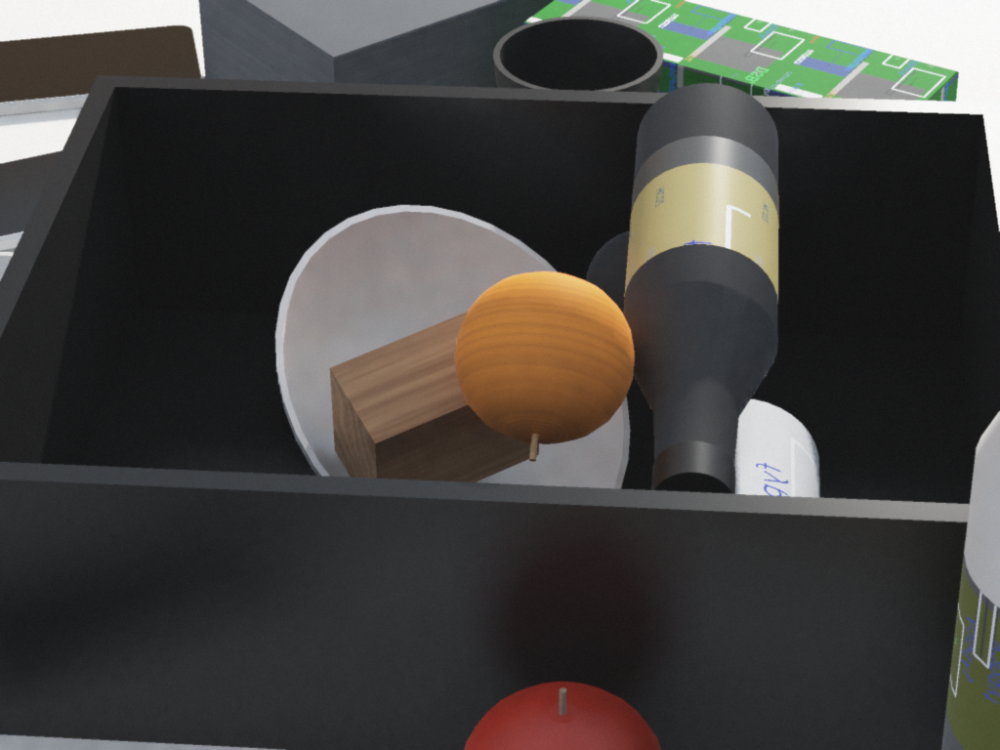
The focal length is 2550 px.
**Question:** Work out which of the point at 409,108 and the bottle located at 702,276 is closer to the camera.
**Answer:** bottle located at 702,276

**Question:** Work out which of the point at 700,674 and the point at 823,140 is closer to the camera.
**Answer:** point at 700,674

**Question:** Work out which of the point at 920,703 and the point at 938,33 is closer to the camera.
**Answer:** point at 920,703

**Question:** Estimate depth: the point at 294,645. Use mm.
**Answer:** 919

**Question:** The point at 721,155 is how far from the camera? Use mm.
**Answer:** 1026

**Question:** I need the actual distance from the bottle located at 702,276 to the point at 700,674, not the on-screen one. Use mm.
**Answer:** 153

